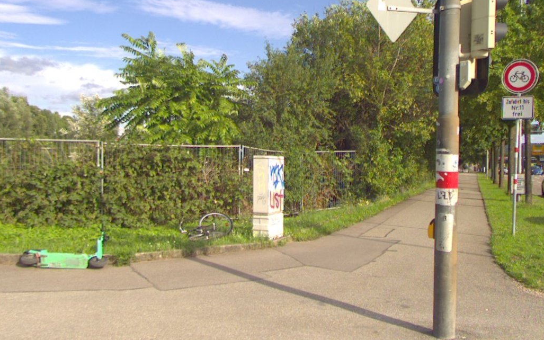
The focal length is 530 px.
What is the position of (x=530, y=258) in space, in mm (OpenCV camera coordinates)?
(4072, 1333, 8367)

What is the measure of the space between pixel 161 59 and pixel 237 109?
7.96 ft

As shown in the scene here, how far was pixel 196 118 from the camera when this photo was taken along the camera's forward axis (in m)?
14.3

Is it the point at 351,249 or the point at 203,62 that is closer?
the point at 351,249

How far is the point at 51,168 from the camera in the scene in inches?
459

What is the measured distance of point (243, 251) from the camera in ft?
27.9

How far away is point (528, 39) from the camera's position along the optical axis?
1803cm

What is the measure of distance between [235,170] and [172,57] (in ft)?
10.7

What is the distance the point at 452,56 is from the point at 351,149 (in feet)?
15.5

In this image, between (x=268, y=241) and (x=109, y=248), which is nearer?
(x=109, y=248)

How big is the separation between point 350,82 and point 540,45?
7090mm

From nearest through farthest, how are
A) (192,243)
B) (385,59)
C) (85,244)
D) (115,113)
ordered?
1. (85,244)
2. (192,243)
3. (115,113)
4. (385,59)

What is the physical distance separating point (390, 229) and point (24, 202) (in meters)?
8.15

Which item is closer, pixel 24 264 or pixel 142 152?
pixel 24 264

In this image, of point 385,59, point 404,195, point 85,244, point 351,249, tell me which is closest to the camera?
point 85,244

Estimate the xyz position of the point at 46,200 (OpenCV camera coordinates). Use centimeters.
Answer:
(-474, 63, 1098)

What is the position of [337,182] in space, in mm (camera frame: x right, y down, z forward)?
(2240, 420, 18061)

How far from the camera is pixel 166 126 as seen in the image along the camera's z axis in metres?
13.4

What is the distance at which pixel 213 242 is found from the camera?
333 inches

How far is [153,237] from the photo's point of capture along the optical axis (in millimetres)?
9041

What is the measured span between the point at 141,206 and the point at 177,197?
1230mm

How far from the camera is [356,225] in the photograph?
1235 cm

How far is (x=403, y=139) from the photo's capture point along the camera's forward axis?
24387mm
